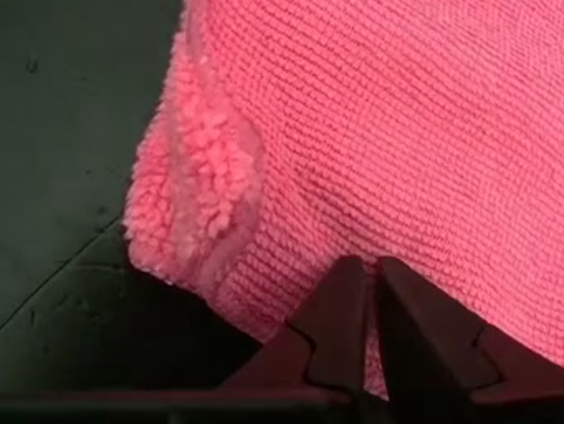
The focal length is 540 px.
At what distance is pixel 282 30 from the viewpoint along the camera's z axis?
0.117m

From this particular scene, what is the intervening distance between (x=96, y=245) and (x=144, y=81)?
0.117ft

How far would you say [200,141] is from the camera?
0.356 ft

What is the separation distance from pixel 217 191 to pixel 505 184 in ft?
0.234

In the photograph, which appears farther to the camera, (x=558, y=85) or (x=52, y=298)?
(x=558, y=85)

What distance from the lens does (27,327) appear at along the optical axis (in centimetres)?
10.2

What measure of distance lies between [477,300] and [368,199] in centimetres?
3.6

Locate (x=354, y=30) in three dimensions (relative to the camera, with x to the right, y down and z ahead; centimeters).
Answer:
(1.7, -4.2, 12.2)

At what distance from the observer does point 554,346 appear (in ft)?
0.417

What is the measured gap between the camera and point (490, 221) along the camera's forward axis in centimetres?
12.6

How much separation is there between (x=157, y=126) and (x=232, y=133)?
0.052 feet

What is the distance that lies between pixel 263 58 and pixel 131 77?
0.028 meters

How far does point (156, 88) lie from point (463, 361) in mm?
84

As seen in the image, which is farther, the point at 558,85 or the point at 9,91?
the point at 558,85

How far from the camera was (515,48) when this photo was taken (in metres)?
0.133

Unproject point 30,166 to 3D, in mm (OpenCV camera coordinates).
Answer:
(-48, -9, 106)

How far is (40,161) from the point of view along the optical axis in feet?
0.350

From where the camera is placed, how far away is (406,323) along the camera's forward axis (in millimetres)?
80

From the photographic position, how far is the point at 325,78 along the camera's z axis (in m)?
0.119

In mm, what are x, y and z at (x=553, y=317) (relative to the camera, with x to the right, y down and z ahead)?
(67, 26, 129)
